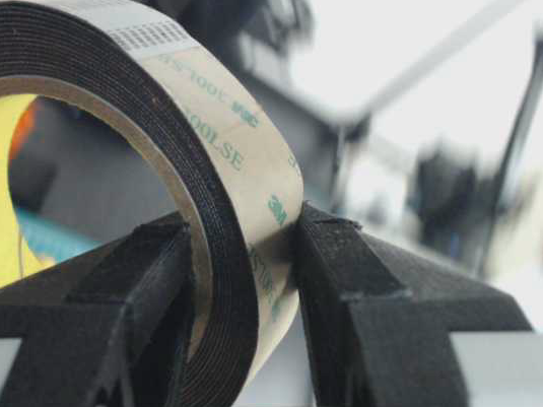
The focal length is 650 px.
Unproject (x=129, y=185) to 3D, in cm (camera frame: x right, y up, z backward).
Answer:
(-15.5, 2.0, -70.4)

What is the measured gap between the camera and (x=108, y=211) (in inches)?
26.45

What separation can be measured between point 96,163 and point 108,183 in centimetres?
2.5

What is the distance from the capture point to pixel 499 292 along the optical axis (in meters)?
0.101

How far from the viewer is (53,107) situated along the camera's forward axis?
2.276ft

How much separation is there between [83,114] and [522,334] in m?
0.681

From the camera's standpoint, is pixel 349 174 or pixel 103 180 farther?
pixel 349 174

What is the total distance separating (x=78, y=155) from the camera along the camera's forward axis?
0.686m

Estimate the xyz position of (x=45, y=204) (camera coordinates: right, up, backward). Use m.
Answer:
(-0.224, -0.001, -0.637)

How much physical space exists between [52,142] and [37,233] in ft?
0.362

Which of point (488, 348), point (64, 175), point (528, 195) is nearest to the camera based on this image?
point (488, 348)

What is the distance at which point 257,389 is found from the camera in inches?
25.89

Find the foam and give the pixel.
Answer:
(202, 131)

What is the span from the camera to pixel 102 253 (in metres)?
0.132

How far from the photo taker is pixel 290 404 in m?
0.672

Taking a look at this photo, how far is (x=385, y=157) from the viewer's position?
973 millimetres

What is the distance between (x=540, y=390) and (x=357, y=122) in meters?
0.872

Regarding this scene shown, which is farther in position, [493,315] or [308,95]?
[308,95]
